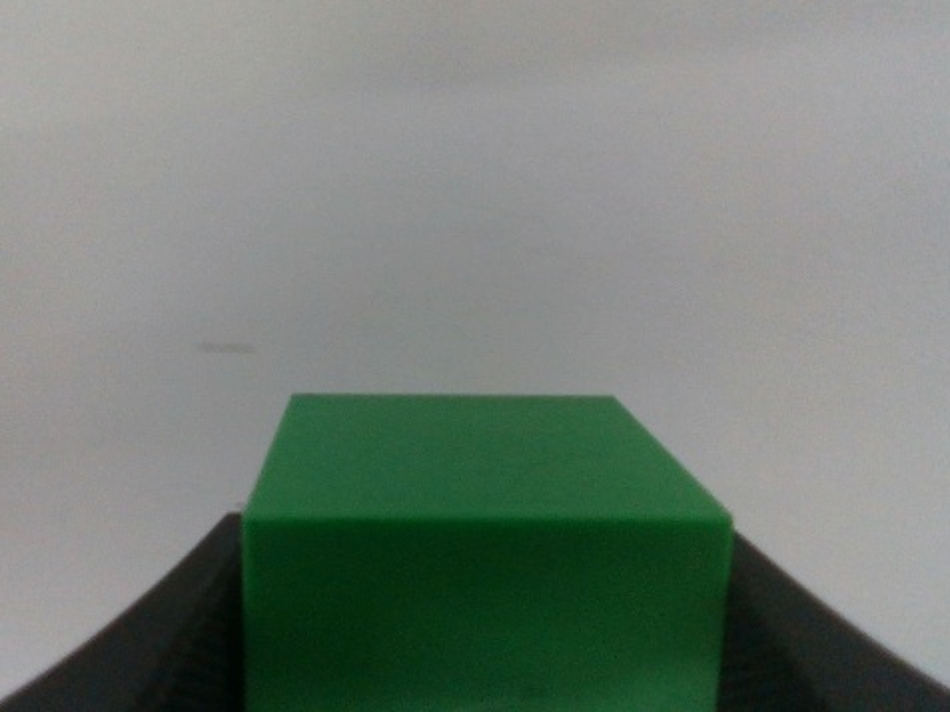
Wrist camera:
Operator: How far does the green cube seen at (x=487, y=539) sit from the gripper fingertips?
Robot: roughly 0.8 inches
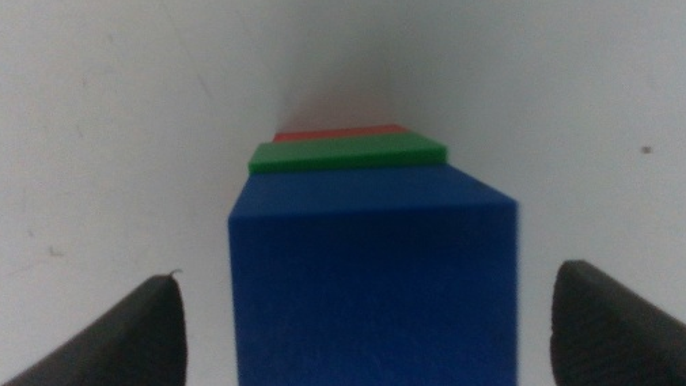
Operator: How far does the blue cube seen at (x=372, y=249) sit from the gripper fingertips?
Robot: roughly 0.9 inches
